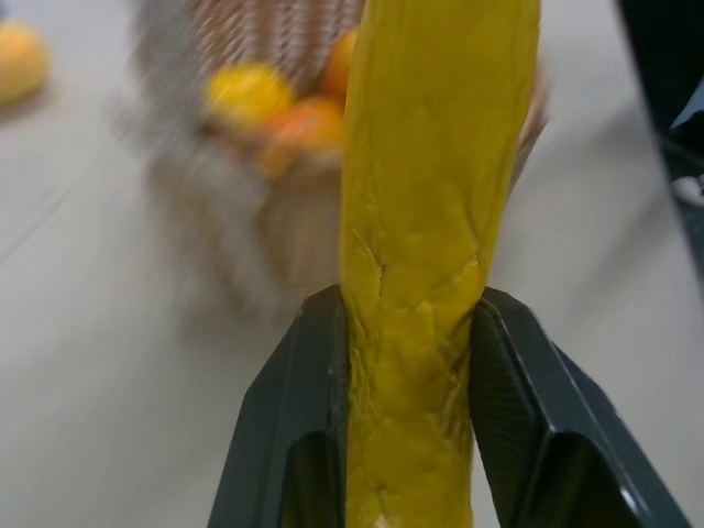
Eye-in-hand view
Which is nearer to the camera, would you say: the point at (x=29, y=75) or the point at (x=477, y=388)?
The point at (x=477, y=388).
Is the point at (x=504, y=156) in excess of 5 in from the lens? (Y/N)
N.
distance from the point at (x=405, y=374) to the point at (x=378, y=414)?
About 0.4 in.
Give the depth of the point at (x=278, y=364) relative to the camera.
About 2.6 in.
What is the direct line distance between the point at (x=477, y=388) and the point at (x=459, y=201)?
About 1.3 in.
